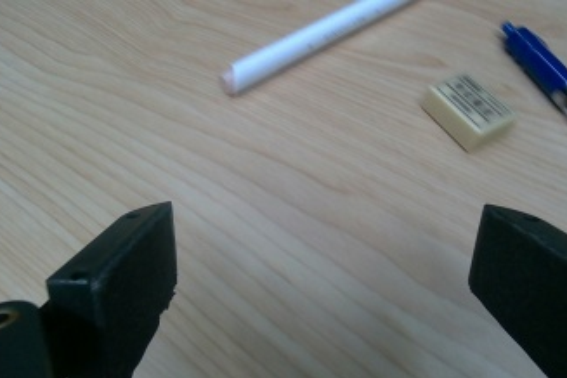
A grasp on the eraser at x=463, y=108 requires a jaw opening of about 0.033 m.
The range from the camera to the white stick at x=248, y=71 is 0.173 m.
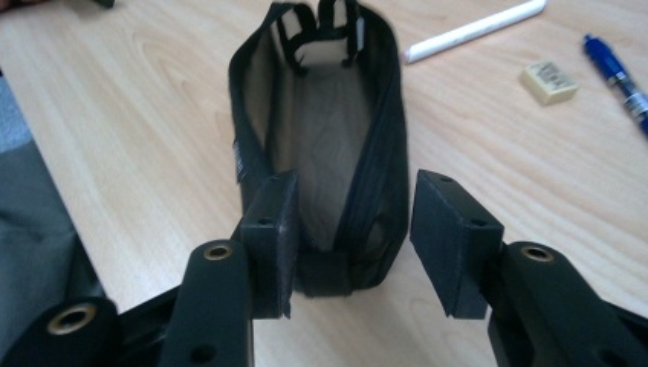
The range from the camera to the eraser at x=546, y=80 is 0.239 m.
